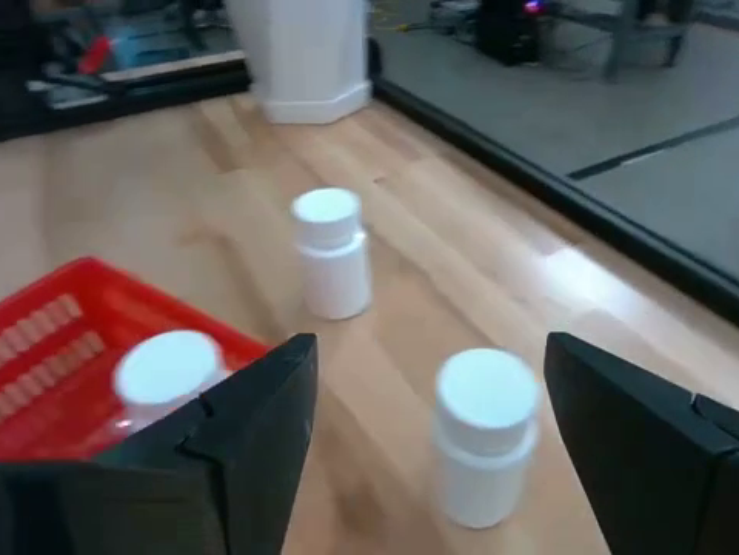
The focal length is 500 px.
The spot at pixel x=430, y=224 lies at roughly 382 millimetres from the camera.
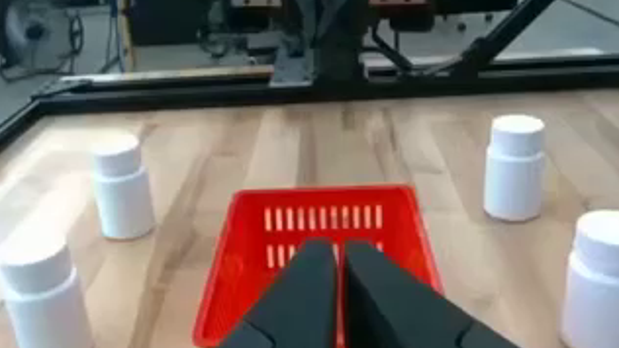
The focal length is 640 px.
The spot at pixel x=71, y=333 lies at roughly 288 millimetres from the camera.
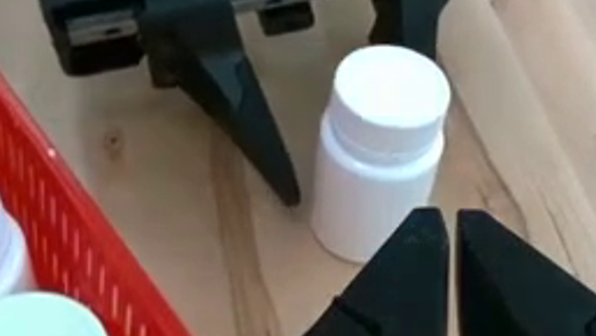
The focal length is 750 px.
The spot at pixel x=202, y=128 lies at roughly 304 millimetres from the camera.
